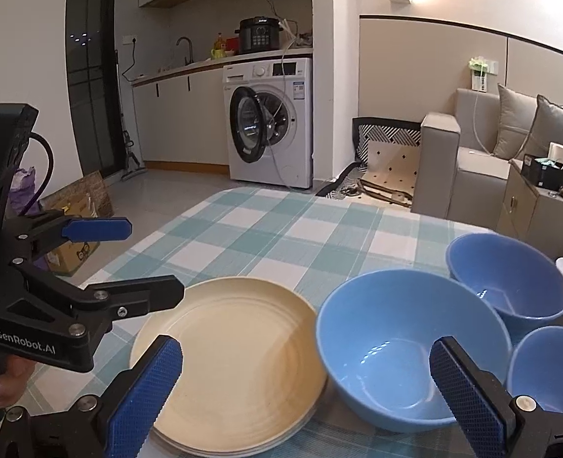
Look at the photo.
- Say whether point (351, 135) is located less than 4.3 m from the camera that shot this. Reply YES or NO.
- YES
- Say whether point (67, 199) is located less than 3 m from the camera that shot this. Reply YES or NO.
- YES
- Say whether point (278, 354) is located less than 0.39 m from the camera that shot this. Reply YES or NO.
- YES
- Say whether point (79, 268) is located less than 2 m from the camera that shot this. Reply YES or NO.
- YES
- Say whether point (208, 195) is located less than 4 m from the camera that shot this. Reply YES or NO.
- YES
- Say whether point (377, 2) is located less than 3 m from the camera that shot this. Reply YES or NO.
- YES
